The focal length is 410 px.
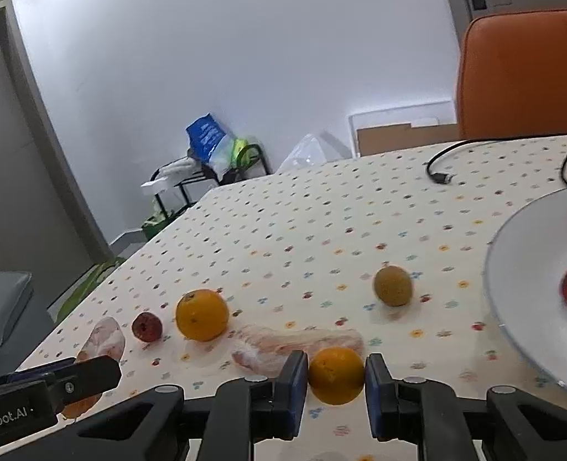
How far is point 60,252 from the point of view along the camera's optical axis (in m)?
2.56

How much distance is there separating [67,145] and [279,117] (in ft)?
5.23

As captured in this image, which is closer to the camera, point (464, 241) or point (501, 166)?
point (464, 241)

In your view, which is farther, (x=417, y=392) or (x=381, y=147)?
(x=381, y=147)

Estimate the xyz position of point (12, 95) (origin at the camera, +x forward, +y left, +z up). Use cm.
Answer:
(224.4, 184.5, 92.7)

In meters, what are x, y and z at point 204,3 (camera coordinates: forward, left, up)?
(1.744, 0.407, 1.083)

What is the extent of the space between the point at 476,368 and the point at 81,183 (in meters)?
2.91

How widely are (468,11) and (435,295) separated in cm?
148.8

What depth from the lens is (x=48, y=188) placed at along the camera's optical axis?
8.219 ft

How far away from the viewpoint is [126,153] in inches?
96.57

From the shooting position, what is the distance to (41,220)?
2.45 metres

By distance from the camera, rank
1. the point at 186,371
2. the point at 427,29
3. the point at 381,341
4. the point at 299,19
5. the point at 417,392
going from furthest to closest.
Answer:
1. the point at 299,19
2. the point at 427,29
3. the point at 186,371
4. the point at 381,341
5. the point at 417,392

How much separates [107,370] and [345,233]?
0.23 meters

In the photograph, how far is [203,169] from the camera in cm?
208.7

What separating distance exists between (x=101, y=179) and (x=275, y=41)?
1.62 m

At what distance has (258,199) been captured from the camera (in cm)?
52.9

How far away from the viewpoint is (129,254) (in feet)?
8.99

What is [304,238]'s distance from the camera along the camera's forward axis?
1.255 feet

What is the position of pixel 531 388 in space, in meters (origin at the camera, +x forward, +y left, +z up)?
(0.161, -0.117, -0.075)

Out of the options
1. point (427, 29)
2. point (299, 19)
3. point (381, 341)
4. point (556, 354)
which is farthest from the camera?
point (299, 19)

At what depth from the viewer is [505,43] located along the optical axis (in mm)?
509

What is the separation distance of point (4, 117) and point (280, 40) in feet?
6.21

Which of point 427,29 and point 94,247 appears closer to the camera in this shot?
point 427,29
